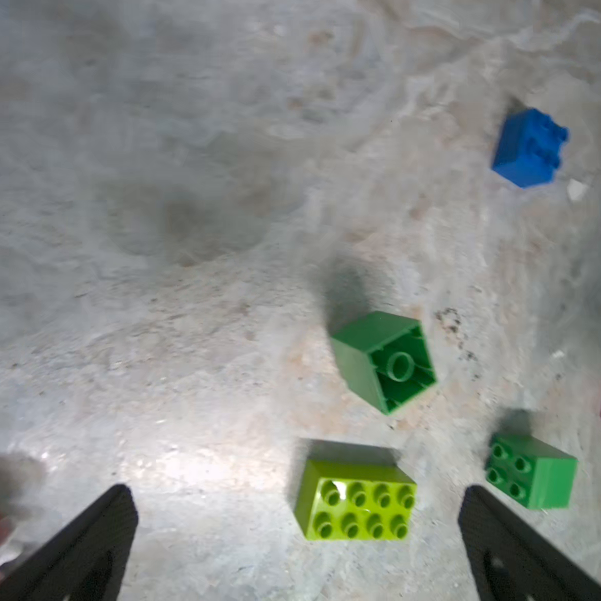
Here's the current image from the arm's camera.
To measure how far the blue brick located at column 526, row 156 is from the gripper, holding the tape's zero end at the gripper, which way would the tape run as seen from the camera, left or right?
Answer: right
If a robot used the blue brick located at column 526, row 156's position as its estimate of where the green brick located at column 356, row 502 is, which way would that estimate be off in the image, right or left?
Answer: right
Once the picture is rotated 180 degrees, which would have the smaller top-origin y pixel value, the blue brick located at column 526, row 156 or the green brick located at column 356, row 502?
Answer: the green brick
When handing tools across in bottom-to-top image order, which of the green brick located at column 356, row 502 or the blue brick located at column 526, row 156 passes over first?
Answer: the green brick
